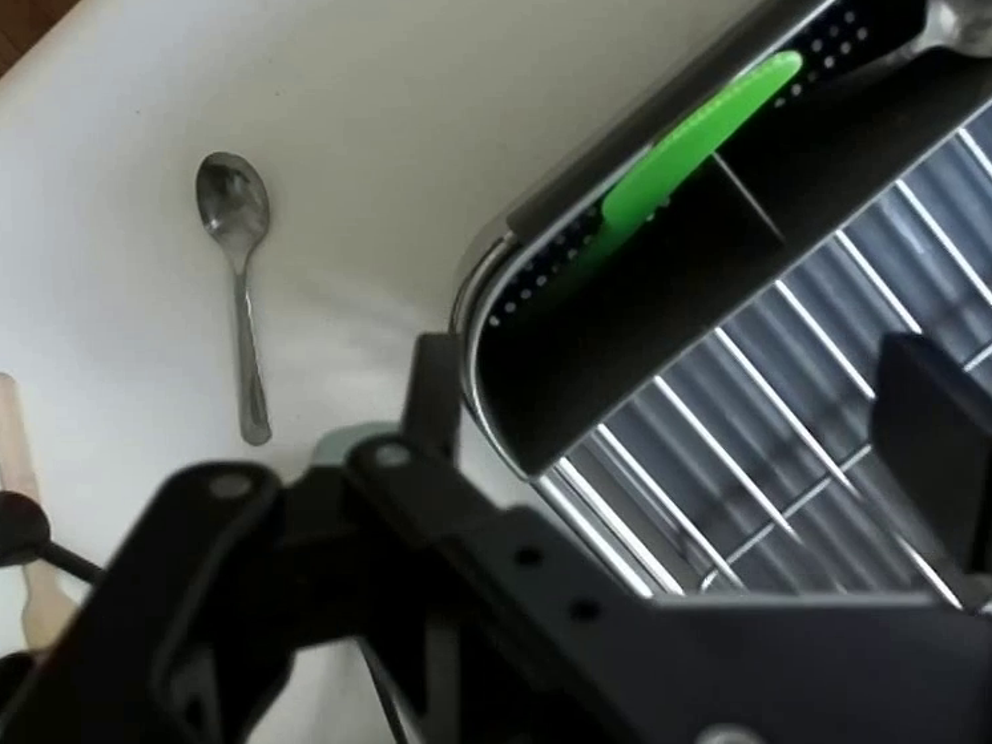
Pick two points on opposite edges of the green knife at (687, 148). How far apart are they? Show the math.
Real span ≈ 9.8 cm
Opposite edges: (572, 260), (789, 50)
Span in pixels = √((789 − 572)² + (260 − 50)²) = 302 px
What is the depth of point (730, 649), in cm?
8.7
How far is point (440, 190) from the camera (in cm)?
42.6
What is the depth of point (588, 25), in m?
0.416
